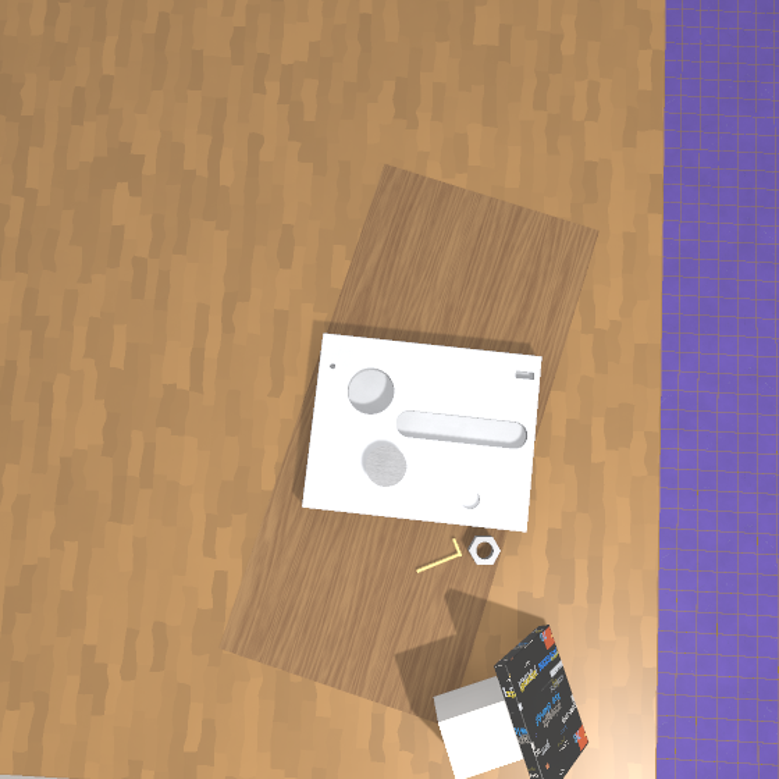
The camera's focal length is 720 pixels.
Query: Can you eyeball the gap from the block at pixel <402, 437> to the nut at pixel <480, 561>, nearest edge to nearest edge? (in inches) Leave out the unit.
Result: 0.3
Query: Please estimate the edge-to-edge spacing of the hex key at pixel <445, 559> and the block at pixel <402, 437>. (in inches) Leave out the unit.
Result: 0.5
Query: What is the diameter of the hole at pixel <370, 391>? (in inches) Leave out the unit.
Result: 1.8
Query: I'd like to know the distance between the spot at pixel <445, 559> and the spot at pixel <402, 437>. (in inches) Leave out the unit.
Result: 4.9
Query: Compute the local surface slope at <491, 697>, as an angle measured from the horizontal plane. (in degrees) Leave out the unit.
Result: 89
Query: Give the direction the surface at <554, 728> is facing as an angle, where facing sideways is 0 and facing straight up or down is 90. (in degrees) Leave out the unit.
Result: 37
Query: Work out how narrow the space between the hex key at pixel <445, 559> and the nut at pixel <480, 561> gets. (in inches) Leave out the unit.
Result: 0.3
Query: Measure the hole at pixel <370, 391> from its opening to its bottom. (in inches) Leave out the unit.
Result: 0.6
